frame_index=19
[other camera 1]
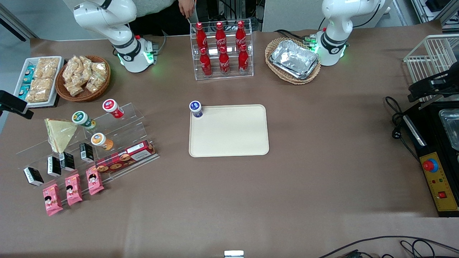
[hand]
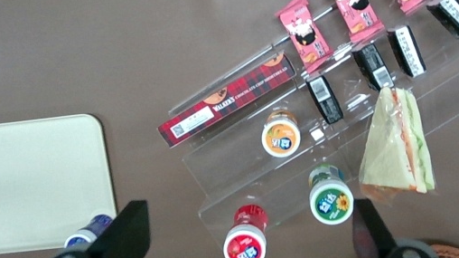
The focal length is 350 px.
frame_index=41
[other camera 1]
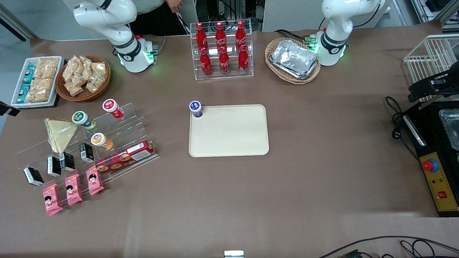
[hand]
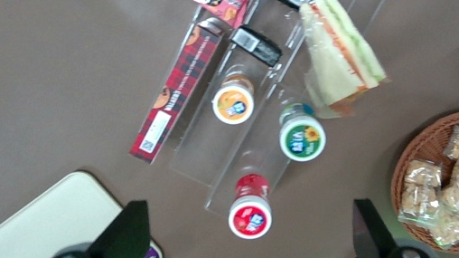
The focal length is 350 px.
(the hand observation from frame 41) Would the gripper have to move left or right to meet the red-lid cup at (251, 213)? left
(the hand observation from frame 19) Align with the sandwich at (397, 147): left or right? right
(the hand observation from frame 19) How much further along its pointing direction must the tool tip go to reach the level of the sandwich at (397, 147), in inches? 10.6 inches
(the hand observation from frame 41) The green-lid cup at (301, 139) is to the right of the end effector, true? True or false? true
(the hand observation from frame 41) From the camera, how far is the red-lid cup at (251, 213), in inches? 17.7 inches
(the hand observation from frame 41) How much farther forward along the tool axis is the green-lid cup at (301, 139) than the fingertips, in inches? 10.5 inches
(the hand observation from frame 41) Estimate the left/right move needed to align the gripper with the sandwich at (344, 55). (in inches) right: 3.5 inches
